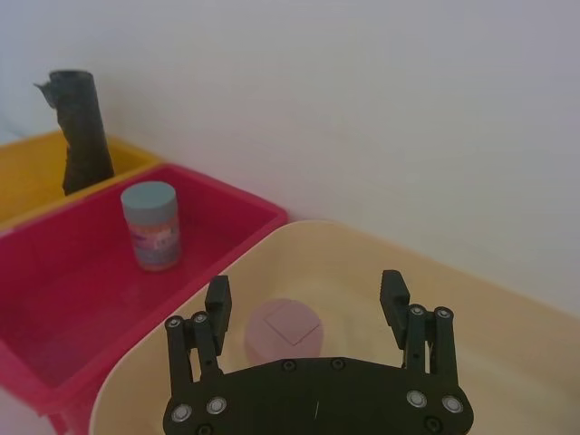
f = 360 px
**Question:** Could you tell me how far apart the point at (439, 240) and the point at (337, 285) really are?
**Answer:** 0.107 metres

**Question:** Out of the point at (344, 105) and the point at (8, 207), which is closer in?
**Answer:** the point at (344, 105)

**Question:** farther from camera: the point at (128, 147) or the point at (337, 285)?
**Answer:** the point at (128, 147)

**Question:** Under 0.1 metres from the camera, the point at (439, 240)? Answer yes or no.
**Answer:** no

**Question:** Along the viewing direction, how far away is the point at (430, 120)?
**Answer:** 0.246 metres

**Question:** Is the point at (217, 124) less than 0.5 metres out from the lens? Answer yes or no.
**Answer:** yes

**Question:** Determine the distance from the point at (128, 147) to the point at (8, 207).
**Answer:** 0.160 metres

